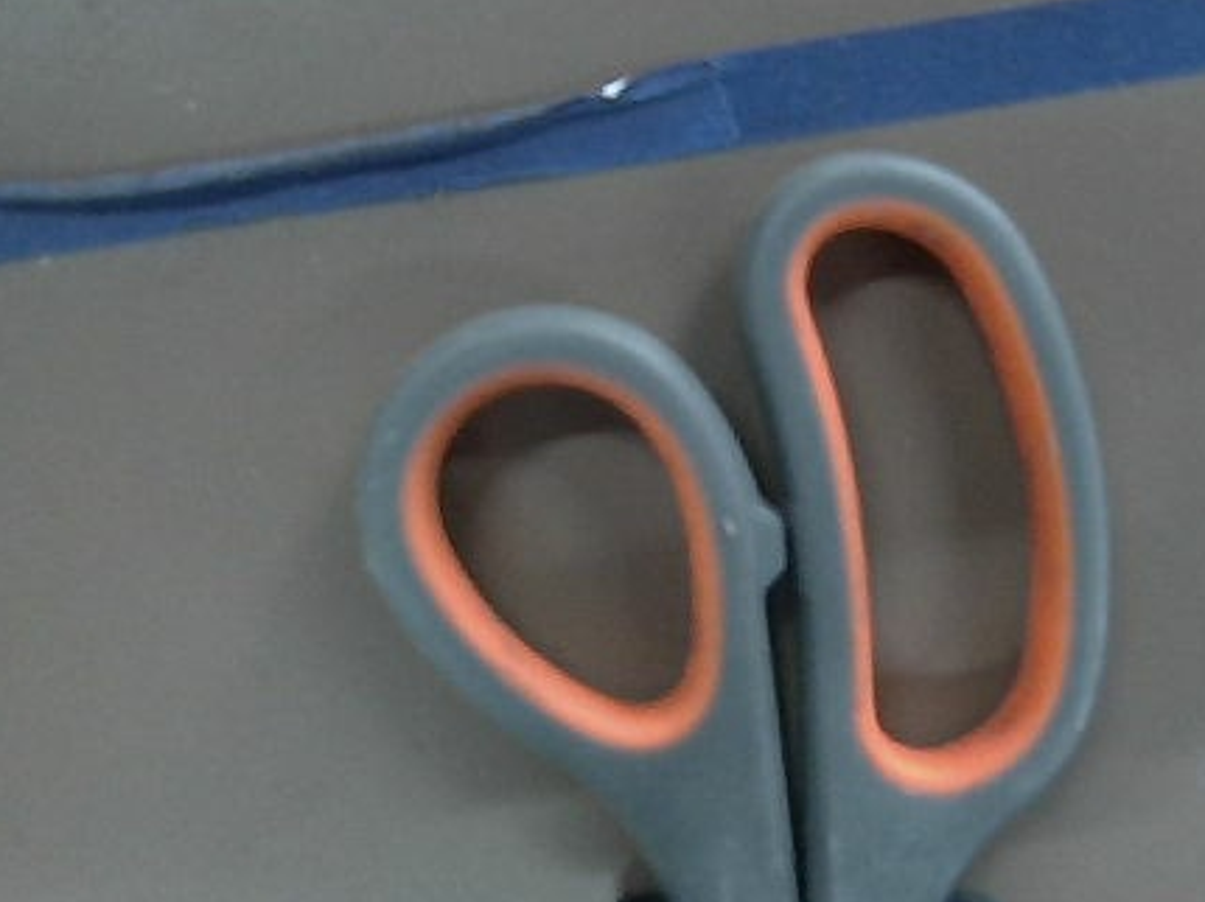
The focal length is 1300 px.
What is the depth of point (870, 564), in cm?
14.6
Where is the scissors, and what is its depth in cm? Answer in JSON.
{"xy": [805, 900], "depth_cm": 14.6}
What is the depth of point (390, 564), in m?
0.139
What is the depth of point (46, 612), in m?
0.144
